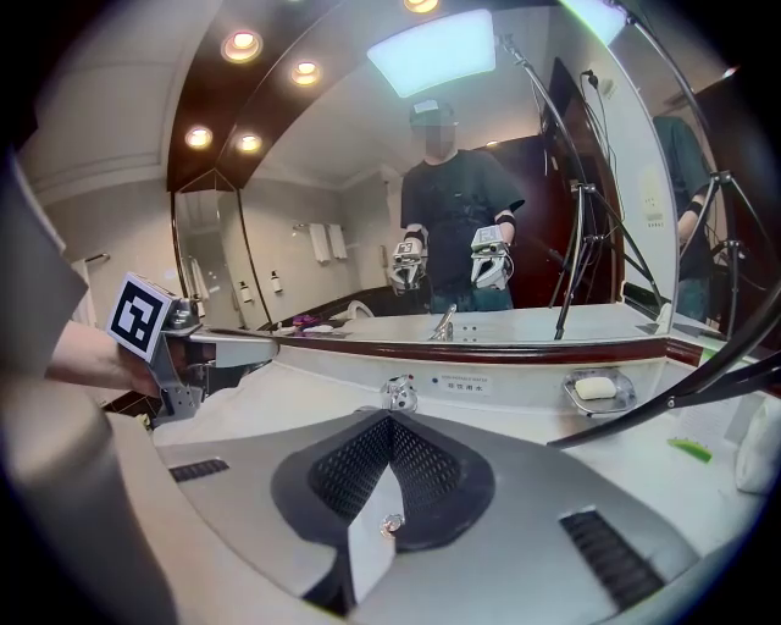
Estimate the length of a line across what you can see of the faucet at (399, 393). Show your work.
Physical size: about 5.1 cm
Edge pixels: (381, 393), (415, 393)
Size in pixels = 415 - 381 = 34 px
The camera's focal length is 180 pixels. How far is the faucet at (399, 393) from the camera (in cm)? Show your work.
Depth = focal length * physical size / size in pixels = 180 * 5.1 / 34 = 27.0 cm
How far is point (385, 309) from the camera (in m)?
2.12
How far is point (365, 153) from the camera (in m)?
1.42
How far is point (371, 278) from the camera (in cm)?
205.9
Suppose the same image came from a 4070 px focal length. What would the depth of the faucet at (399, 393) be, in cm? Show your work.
Depth = focal length * physical size / size in pixels = 4070 * 5.1 / 34 = 610.5 cm
